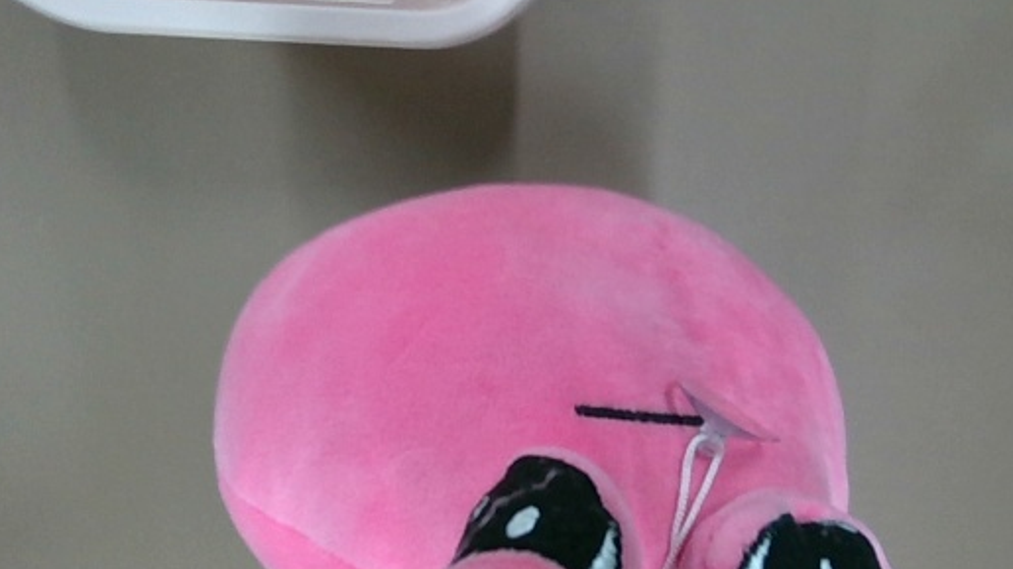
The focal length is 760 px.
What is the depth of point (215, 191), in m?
0.444
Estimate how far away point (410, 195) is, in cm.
45.8
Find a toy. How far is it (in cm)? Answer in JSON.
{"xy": [532, 428], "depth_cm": 20.2}
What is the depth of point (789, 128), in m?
0.472
